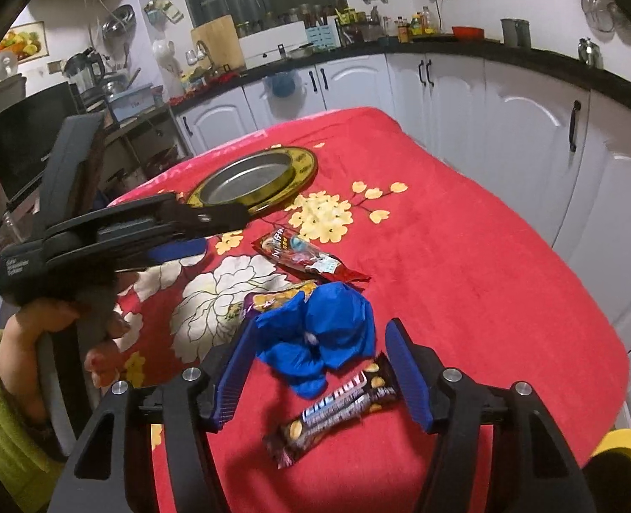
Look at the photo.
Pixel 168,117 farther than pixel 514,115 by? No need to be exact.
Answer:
26 in
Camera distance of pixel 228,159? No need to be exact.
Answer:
18 in
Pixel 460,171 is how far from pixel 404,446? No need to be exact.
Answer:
44 in
